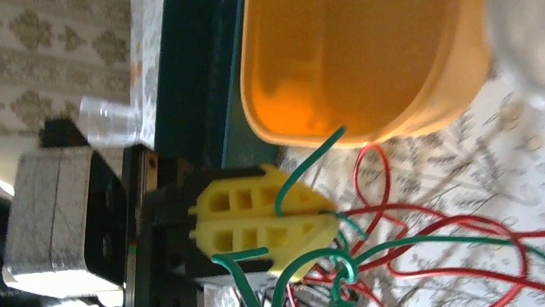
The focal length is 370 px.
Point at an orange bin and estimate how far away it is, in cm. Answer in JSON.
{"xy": [380, 58], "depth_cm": 25.1}
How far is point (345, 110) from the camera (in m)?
0.278
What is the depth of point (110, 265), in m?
0.142
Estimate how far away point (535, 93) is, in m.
0.128
